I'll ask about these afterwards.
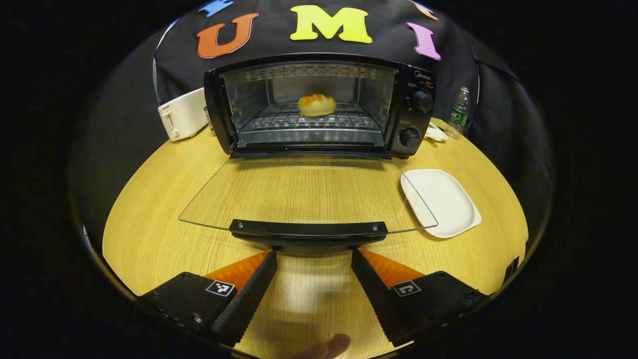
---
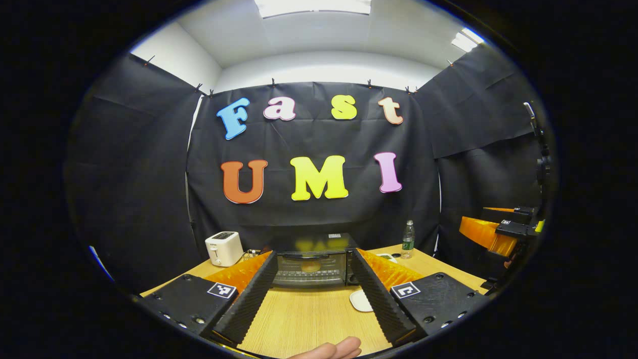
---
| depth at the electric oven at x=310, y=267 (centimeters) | 44.7 |
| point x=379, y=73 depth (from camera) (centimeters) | 114.4 |
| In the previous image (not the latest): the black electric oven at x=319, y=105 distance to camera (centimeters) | 26.4 |
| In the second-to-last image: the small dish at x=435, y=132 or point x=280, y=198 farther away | small dish at x=435, y=132 |
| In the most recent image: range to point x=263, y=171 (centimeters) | 90.9 |
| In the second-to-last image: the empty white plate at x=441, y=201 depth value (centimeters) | 18.8 |
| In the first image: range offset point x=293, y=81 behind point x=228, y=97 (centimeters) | 15.2 |
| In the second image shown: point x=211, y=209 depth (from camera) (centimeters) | 84.4 |
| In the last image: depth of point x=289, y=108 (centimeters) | 100.4 |
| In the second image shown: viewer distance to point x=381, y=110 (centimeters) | 101.8 |
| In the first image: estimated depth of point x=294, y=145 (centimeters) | 24.2 |
